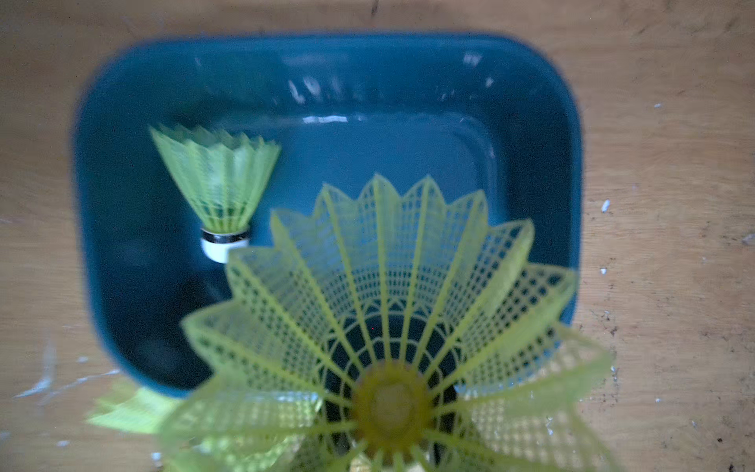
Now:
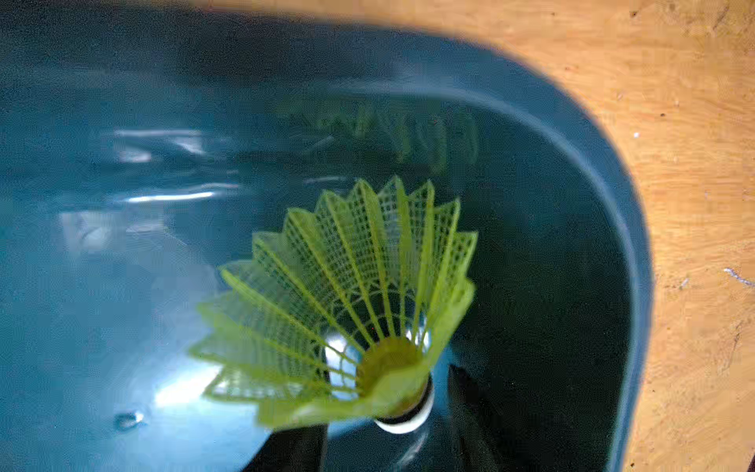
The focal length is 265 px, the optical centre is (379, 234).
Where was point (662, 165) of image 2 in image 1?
[691, 128]
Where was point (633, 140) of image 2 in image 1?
[655, 108]
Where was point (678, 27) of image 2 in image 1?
[685, 35]
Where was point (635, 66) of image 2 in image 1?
[648, 61]
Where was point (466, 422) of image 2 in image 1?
on the gripper
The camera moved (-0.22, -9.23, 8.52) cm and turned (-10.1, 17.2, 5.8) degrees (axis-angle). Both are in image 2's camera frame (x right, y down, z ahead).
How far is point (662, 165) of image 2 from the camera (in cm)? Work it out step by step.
In image 1: (691, 128)
Lens distortion: small
Without the rotation = (691, 128) rotated by (10.1, -17.2, -5.8) degrees = (553, 80)
Parallax in x = 553 − 662 = -109 px
Pixels from centre = 553 − 379 = 174 px
Depth = (focal length × move right − pixels from centre × move ahead) ÷ parallax = (265 × (-0.22) − 174 × 8.52) ÷ (-109) = (-58.3 − 1482.48) ÷ (-109) = -1540.78 ÷ (-109) = 14.1 cm
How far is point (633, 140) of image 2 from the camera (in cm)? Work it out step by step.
In image 1: (655, 108)
Lens distortion: small, but non-square pixels can throw off triangulation
Depth ≈ 13.1 cm
